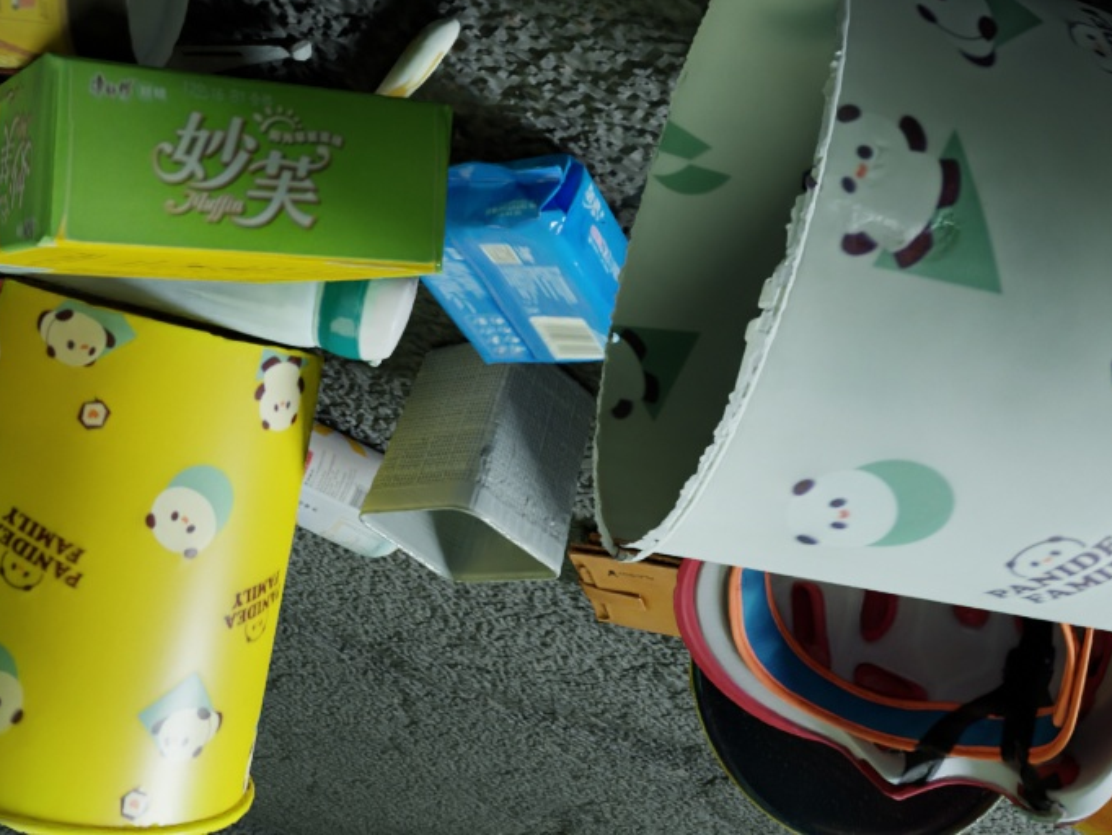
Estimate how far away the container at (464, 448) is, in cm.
84.8
